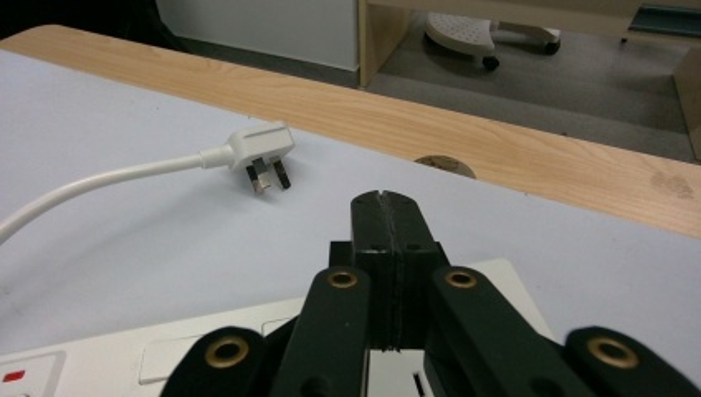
Q1. depth of the spot at pixel (519, 40)
In centimetres, please. Just the number.
A1. 176.4

Q2. How far is the spot at pixel (204, 35) from where the picture was taken (centimetres)? Just the number.
A2. 160.6

Q3. How far is the spot at pixel (90, 258) from me, looking through this camera (centimetres)? Just the number.
A3. 19.1

Q4. The spot at pixel (657, 339) and the spot at pixel (437, 172): which one is nearer to the camera?
A4. spot at pixel (657, 339)

Q5. Tell me how far it is between the spot at pixel (313, 313) and the spot at pixel (204, 35). In centimetres, please. Just the number.
A5. 183.7

Q6. I need the actual distance from the spot at pixel (657, 339) to the spot at pixel (519, 40), not the on-screen one. In centimetres, please. Just the number.
A6. 195.3

Q7. Work out how far the spot at pixel (90, 258) is from the spot at pixel (437, 172). In centimetres, please. Just the number.
A7. 20.5

Q8. Guess how far the spot at pixel (313, 313) is from the lens. In centimetres, please. Just the number.
A8. 6.2

